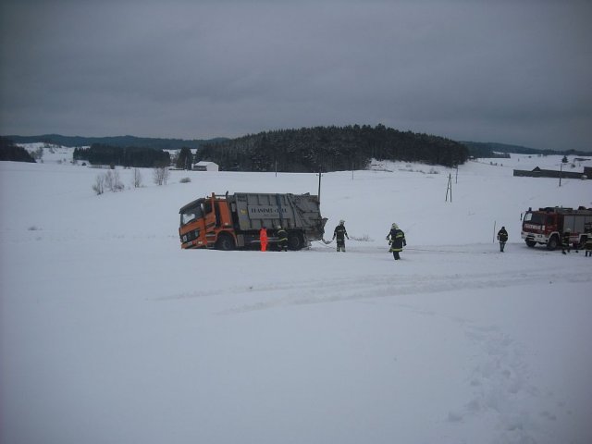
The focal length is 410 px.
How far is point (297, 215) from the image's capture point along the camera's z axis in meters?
20.6

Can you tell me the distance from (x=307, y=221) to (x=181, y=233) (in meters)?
6.29

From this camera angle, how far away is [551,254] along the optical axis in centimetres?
1988

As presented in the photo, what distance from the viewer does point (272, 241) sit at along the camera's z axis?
1941 cm

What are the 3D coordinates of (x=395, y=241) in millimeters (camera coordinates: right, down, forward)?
(3778, 756, 15719)

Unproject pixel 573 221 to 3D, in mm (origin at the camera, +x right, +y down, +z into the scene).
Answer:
(15946, -27, 23734)

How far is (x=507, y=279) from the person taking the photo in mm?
12242

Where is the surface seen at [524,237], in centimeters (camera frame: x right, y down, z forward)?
(1347, 90, 2434)

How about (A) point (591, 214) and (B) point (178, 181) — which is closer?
(A) point (591, 214)

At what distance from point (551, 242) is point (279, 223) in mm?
15565

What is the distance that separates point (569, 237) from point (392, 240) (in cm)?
1392

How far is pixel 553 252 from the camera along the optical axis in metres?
21.3

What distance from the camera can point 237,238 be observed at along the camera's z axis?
62.0 feet

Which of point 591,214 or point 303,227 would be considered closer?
point 303,227

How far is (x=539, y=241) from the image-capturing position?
23.4 meters

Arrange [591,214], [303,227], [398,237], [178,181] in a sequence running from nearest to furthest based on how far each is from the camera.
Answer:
[398,237], [303,227], [591,214], [178,181]

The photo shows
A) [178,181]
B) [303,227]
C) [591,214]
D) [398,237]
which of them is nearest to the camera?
[398,237]

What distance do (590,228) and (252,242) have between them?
1997cm

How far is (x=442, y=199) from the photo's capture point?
46.8 meters

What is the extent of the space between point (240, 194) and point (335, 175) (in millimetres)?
56581

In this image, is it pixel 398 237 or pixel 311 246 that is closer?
pixel 398 237

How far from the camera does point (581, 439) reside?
190 inches

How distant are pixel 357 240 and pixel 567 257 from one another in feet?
39.0
